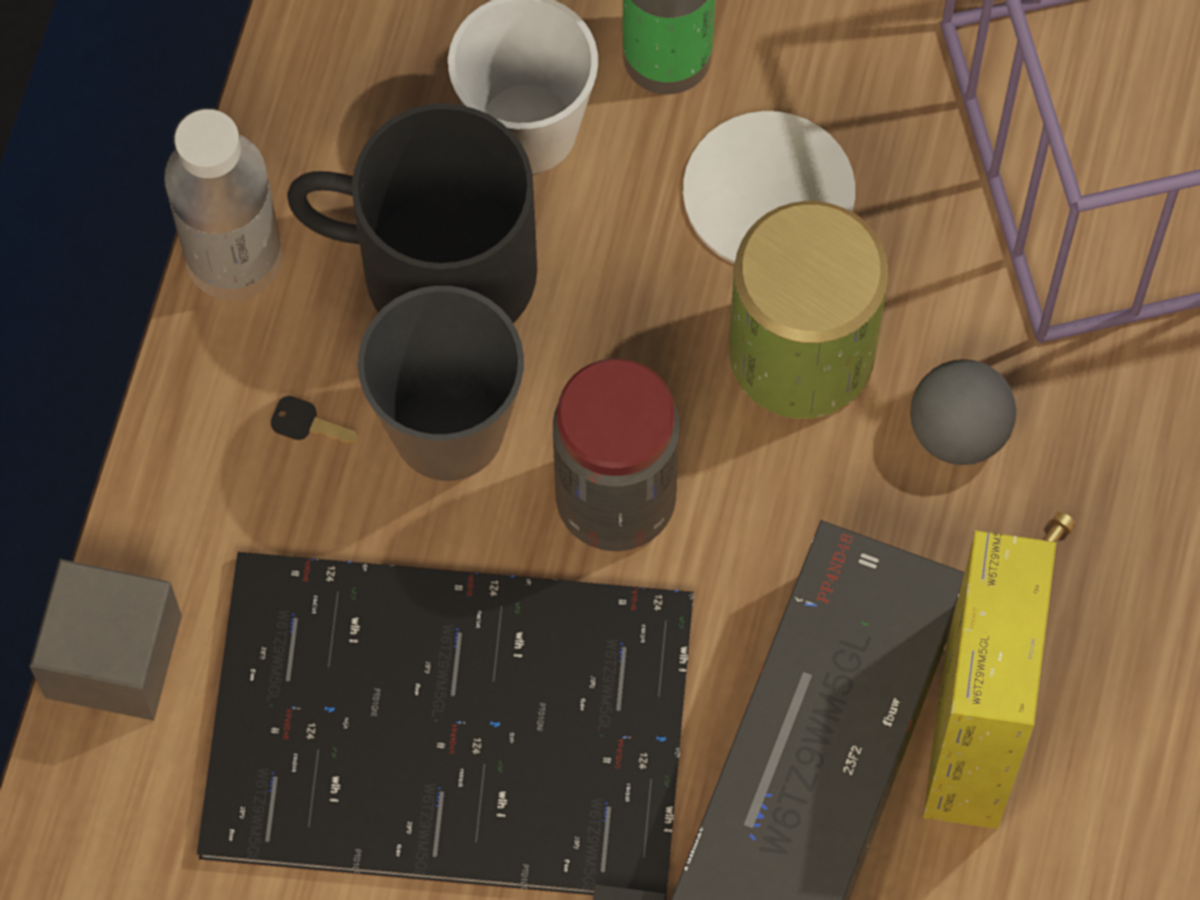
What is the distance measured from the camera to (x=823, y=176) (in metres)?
2.008

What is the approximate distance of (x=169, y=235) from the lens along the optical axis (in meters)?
2.703

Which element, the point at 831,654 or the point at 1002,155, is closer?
the point at 831,654

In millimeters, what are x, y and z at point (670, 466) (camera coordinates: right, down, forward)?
(34, 8, 1866)

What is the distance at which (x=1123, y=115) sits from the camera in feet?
6.641

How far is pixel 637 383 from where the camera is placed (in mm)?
1844

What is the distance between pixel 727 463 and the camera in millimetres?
1958

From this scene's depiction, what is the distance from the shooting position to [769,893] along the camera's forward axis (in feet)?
5.927

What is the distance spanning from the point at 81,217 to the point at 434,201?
0.756 m

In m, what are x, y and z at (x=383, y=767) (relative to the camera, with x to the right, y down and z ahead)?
(-0.105, 0.153, 1.893)

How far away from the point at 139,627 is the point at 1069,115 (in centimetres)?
55.1

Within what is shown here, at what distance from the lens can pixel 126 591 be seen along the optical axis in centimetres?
187.7

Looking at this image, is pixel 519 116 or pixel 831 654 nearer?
pixel 831 654

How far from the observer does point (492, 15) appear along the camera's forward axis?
6.454 ft

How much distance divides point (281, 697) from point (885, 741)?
29.8 centimetres

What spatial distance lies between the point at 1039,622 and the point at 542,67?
1.459ft

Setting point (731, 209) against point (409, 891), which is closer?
point (409, 891)
